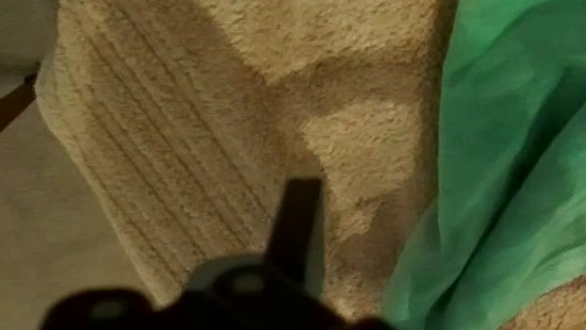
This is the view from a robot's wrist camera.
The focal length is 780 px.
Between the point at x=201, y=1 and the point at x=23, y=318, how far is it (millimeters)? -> about 1450 millimeters
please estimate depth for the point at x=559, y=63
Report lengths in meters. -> about 0.259 meters
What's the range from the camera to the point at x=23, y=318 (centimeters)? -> about 160.8 centimeters
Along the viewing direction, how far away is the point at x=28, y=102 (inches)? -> about 47.4 inches
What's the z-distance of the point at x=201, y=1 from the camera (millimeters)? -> about 288 millimeters
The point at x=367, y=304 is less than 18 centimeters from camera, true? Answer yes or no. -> no
